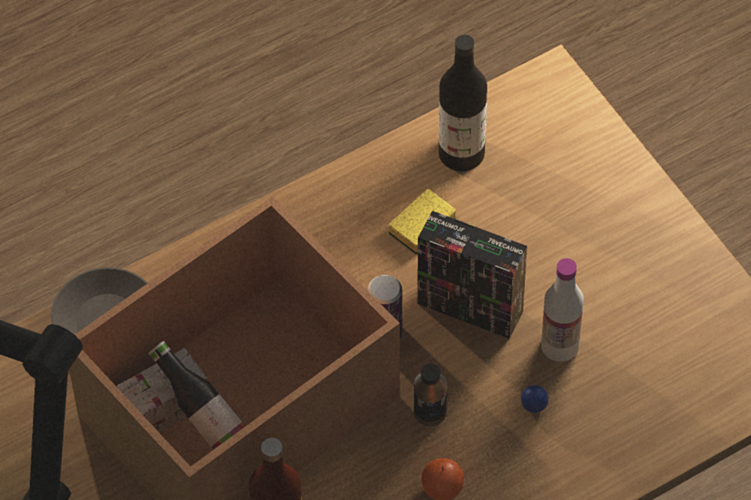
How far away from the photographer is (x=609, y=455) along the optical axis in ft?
15.063

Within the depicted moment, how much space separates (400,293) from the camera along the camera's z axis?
15.083ft

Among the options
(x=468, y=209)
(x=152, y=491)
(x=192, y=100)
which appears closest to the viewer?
(x=152, y=491)

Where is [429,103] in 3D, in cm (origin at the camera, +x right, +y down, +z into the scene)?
(10.6, -28.9, 590.0)

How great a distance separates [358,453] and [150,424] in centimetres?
37.9

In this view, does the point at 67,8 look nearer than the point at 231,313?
No

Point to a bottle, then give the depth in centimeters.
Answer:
[562, 314], 456.4 centimeters

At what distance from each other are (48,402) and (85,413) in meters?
0.568

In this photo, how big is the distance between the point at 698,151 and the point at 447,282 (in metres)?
1.315

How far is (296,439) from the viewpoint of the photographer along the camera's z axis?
14.743 ft

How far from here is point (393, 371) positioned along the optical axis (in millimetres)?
4568

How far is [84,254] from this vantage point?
18.759ft

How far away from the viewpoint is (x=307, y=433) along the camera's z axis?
4.507m

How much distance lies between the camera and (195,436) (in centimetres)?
461.3

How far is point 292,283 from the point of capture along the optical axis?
4.708 metres

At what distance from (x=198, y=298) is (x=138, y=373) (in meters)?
0.154

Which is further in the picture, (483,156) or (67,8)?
(67,8)

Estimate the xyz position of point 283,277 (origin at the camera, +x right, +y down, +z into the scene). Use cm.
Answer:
(-14.5, 4.4, 472.8)
